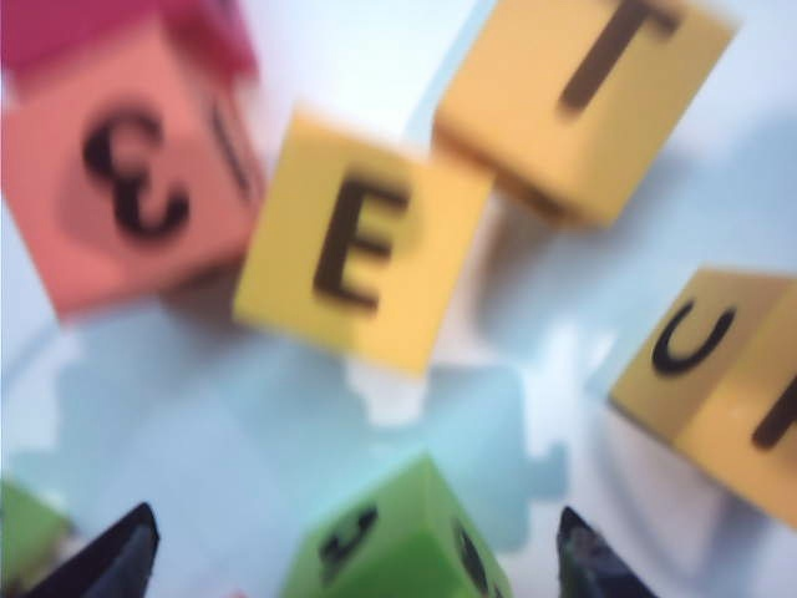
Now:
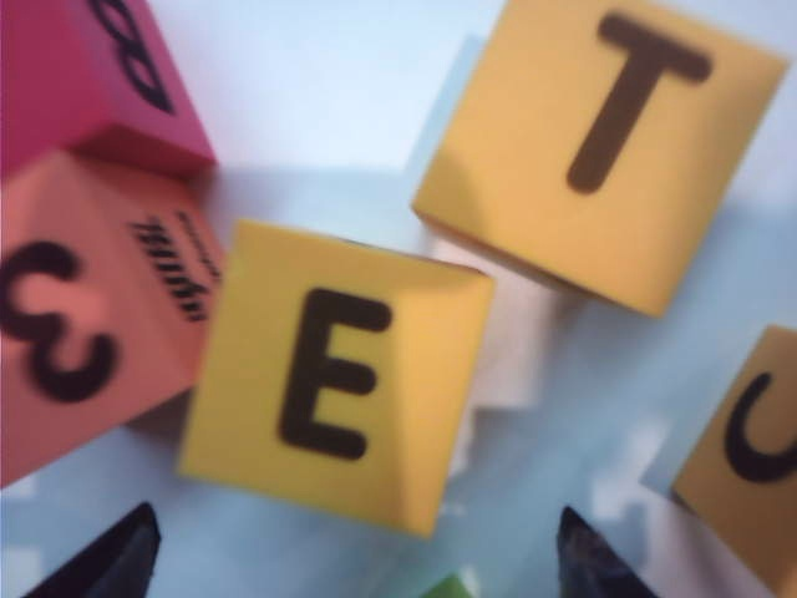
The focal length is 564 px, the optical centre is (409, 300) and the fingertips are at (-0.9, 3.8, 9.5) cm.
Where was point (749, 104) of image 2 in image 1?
[700, 60]
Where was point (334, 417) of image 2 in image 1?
[358, 272]
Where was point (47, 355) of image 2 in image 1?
[130, 201]
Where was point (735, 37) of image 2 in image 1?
[697, 8]
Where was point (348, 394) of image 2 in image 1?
[371, 255]
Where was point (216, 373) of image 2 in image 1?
[269, 229]
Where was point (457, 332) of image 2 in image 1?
[460, 214]
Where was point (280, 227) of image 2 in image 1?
[329, 117]
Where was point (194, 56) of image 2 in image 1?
out of view
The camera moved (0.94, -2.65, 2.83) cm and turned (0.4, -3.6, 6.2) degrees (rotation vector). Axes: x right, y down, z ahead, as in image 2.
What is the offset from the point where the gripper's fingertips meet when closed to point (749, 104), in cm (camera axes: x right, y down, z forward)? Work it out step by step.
In image 1: (700, 60)
Lens distortion: small
Without the rotation = (700, 60) rotated by (-0.4, 3.6, -6.2) degrees = (717, 24)
Parallax in y = 24 − 104 = -80 px
Pixels from centre = 24 − 300 = -276 px
Depth = (focal length × move down − pixels from centre × move ahead) ÷ parallax = (564 × (-2.65) − (-276) × 2.83) ÷ (-80) = (-1494.6 − (-781.08)) ÷ (-80) = -713.52 ÷ (-80) = 8.9 cm
Right of the camera = (x − centre x) × depth ÷ focal length = (749 − 409) × 8.9 ÷ 564 = 5.4 cm
Down from the camera = (y − centre y) × depth ÷ focal length = (104 − 300) × 8.9 ÷ 564 = -3.1 cm
Offset = (right, down, depth) − fingertips = (5.4, -3.1, 8.9) − (-0.9, 3.8, 9.5) = (6.3, -6.9, -0.6) cm
Would closing now pinch that exact spot? no
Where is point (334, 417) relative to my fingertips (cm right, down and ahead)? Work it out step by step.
In image 1: (358, 272)
Lens distortion: small
Without the rotation = (358, 272) rotated by (-0.4, 3.6, -6.2) degrees = (391, 280)
Parallax in y = 280 − 417 = -137 px
Pixels from centre = 280 − 300 = -20 px
Depth = (focal length × move down − pixels from centre × move ahead) ÷ parallax = (564 × (-2.65) − (-20) × 2.83) ÷ (-137) = (-1494.6 − (-56.6)) ÷ (-137) = -1438 ÷ (-137) = 10.5 cm
Right of the camera = (x − centre x) × depth ÷ focal length = (334 − 409) × 10.5 ÷ 564 = -1.4 cm
Down from the camera = (y − centre y) × depth ÷ focal length = (417 − 300) × 10.5 ÷ 564 = 2.2 cm
Offset = (right, down, depth) − fingertips = (-1.4, 2.2, 10.5) − (-0.9, 3.8, 9.5) = (-0.5, -1.6, 1.0) cm
Would closing now pinch that exact spot? no
